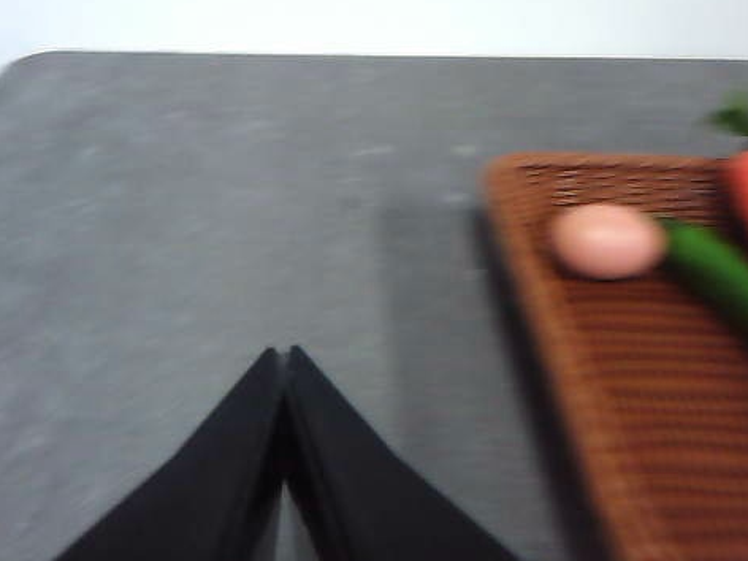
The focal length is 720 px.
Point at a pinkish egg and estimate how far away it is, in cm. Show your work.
Position in the image: (606, 241)
Opposite edges: (608, 205), (608, 279)
Size in the image = 279 - 205 = 74 px
True size ≈ 4.3 cm
Distance from the camera = focal length * true size / size in the image = 720 * 4.3 / 74 = 41.8 cm
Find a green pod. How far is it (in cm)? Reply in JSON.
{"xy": [710, 265], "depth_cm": 39.3}
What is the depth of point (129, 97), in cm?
68.6
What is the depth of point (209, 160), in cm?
58.0
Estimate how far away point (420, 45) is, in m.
0.746
